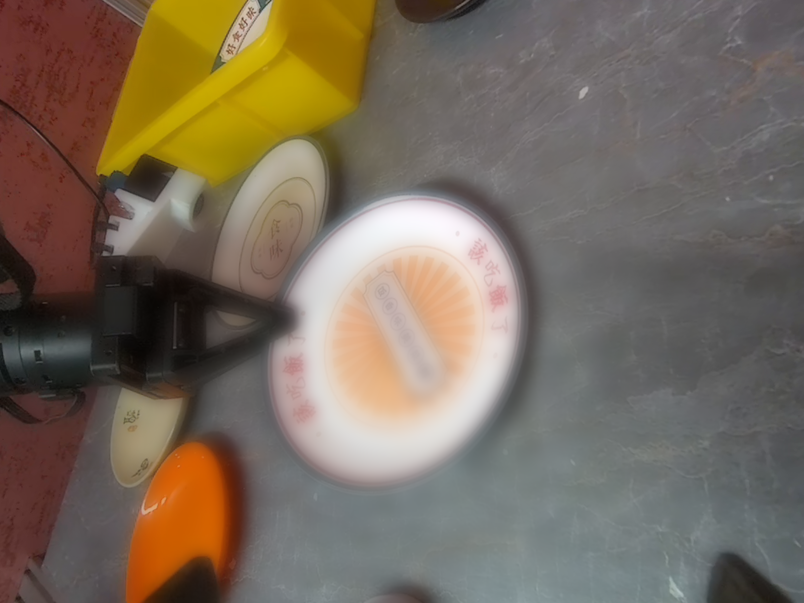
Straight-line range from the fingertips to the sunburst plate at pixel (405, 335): 0.227 meters.
